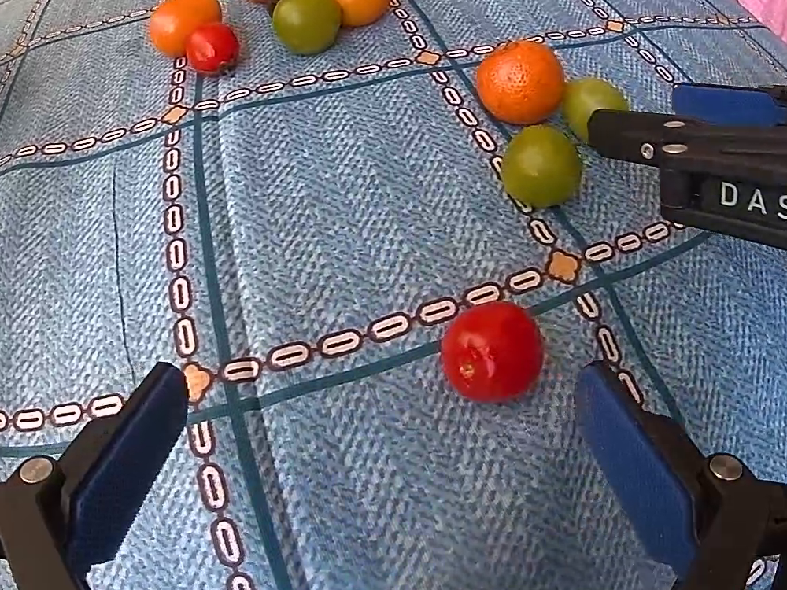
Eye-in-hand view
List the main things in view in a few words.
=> Red, orange and green round produce, patterned blue cloth, gripper jaws
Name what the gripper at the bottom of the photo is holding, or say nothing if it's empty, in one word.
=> Nothing
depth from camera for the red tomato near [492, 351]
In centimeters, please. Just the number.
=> 12.1
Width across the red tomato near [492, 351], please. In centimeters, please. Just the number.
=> 2.9
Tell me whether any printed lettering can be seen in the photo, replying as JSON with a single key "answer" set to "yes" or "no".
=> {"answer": "yes"}
